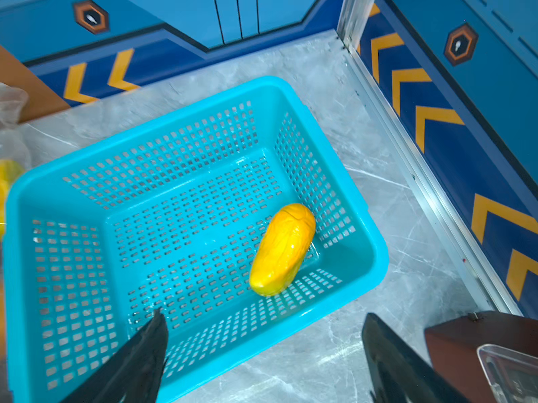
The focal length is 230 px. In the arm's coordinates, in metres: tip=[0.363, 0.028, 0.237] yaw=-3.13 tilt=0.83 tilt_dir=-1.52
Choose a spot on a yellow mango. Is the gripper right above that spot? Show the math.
Yellow mango: pixel (286, 241)
Spot straight below the gripper: (273, 302)
Gap right in the image ≈ 0.017 m
Gap up in the image ≈ 0.064 m
Image right, in the arm's axes = (cos(yaw), sin(yaw)) = (cos(-3.13), sin(-3.13)) = (-1.000, -0.012)
Image up, in the arm's axes = (-sin(yaw), cos(yaw)) = (0.012, -1.000)
Move = gap right × image right + gap up × image up = 0.017 × (-1.000, -0.012) + 0.064 × (0.012, -1.000) = (-0.016, -0.064) m
Goal = tip + move = (0.363, 0.028) + (-0.016, -0.064) = (0.347, -0.036) m
Length of the move = √((-0.016)² + (-0.064)²) = 0.066 m
Lined up (within 0.02 m)? 0.066 ≥ 0.02, so no
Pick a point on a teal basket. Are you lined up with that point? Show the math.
Teal basket: pixel (138, 221)
Spot straight below the gripper: (273, 302)
Gap right in the image ≈ -0.203 m
Gap up in the image ≈ 0.101 m
Image right, in the arm's axes = (cos(yaw), sin(yaw)) = (cos(-3.13), sin(-3.13)) = (-1.000, -0.012)
Image up, in the arm's axes = (-sin(yaw), cos(yaw)) = (0.012, -1.000)
Move = gap right × image right + gap up × image up = -0.203 × (-1.000, -0.012) + 0.101 × (0.012, -1.000) = (0.204, -0.099) m
Goal = tip + move = (0.363, 0.028) + (0.204, -0.099) = (0.567, -0.071) m
Length of the move = √(0.204² + (-0.099)²) = 0.227 m
Lined up (within 0.02 m)? 0.227 ≥ 0.02, so no
